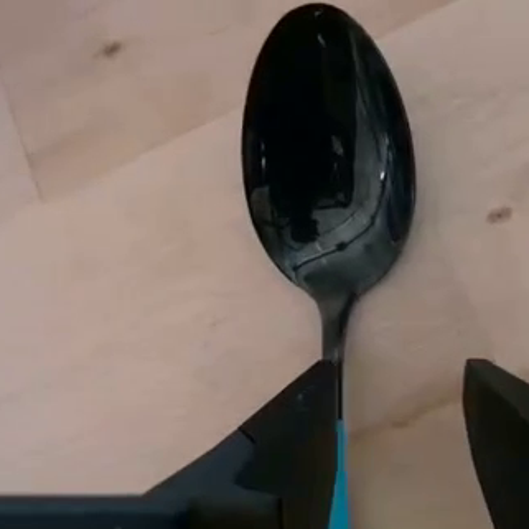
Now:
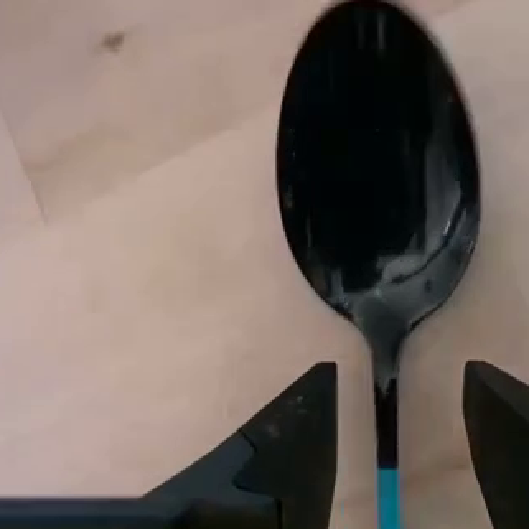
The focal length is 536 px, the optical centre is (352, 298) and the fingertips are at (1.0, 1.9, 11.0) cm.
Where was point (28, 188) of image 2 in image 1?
[28, 175]
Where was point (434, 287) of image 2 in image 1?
[376, 262]
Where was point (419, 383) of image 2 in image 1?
[365, 345]
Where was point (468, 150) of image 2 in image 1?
[404, 142]
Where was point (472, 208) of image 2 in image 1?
[409, 191]
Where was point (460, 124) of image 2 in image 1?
[396, 116]
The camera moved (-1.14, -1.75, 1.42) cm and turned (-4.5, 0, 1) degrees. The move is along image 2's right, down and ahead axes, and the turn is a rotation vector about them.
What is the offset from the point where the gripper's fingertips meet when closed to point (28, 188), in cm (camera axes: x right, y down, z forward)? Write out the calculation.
Match in image 1: (28, 175)
Lens distortion: small
Without the rotation = (28, 175) rotated by (4.5, 0, -1) degrees = (19, 136)
Parallax in y = 136 - 188 = -52 px
Pixels from centre = 136 - 298 = -162 px
Depth = (focal length · move down - pixels from centre · move ahead) / parallax = (536 · (-1.75) - (-162) · 1.42) / (-52) = (-938 - (-230.04)) / (-52) = -707.96 / (-52) = 13.6 cm
Right of the camera = (x - centre x) · depth / focal length = (28 - 352) · 13.6 / 536 = -8.2 cm
Down from the camera = (y - centre y) · depth / focal length = (188 - 298) · 13.6 / 536 = -2.8 cm
Offset = (right, down, depth) - fingertips = (-8.2, -2.8, 13.6) - (1.0, 1.9, 11.0) = (-9.2, -4.7, 2.6) cm
Is that point where the fingertips would close? no
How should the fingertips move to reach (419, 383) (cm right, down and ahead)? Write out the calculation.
Match in image 1: (365, 345)
Lens distortion: small
Without the rotation = (365, 345) rotated by (4.5, 0, -1) degrees = (365, 303)
Parallax in y = 303 - 383 = -80 px
Pixels from centre = 303 - 298 = 5 px
Depth = (focal length · move down - pixels from centre · move ahead) / parallax = (536 · (-1.75) - 5 · 1.42) / (-80) = (-938 - 7.1) / (-80) = -945.1 / (-80) = 11.8 cm
Right of the camera = (x - centre x) · depth / focal length = (419 - 352) · 11.8 / 536 = 1.5 cm
Down from the camera = (y - centre y) · depth / focal length = (383 - 298) · 11.8 / 536 = 1.9 cm
Offset = (right, down, depth) - fingertips = (1.5, 1.9, 11.8) - (1.0, 1.9, 11.0) = (0.5, 0.0, 0.8) cm
Is that point where the fingertips would close? maybe
